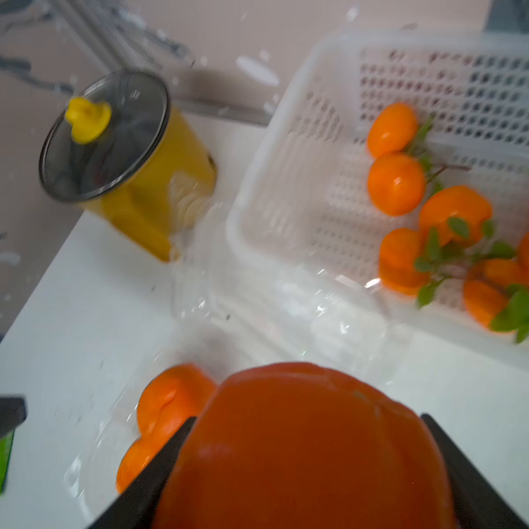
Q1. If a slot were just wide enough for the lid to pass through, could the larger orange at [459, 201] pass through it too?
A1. Yes

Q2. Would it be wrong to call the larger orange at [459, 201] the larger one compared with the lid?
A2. Yes

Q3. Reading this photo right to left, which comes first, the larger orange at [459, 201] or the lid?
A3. The larger orange

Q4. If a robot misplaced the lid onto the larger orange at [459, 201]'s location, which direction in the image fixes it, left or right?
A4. Left

